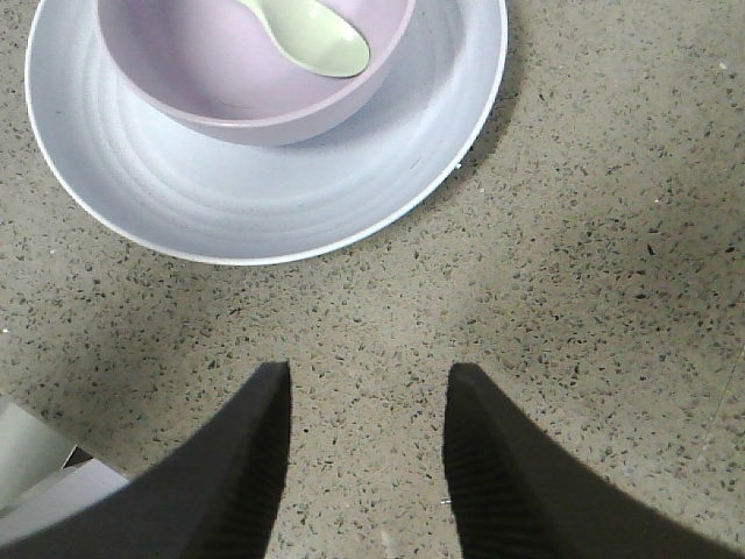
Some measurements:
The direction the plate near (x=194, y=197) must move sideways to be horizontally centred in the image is right.
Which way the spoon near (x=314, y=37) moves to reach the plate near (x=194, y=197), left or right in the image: left.
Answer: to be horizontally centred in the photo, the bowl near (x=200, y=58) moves right.
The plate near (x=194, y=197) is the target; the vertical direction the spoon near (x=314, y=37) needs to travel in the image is down.
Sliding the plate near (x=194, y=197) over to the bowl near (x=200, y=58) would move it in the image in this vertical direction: up.
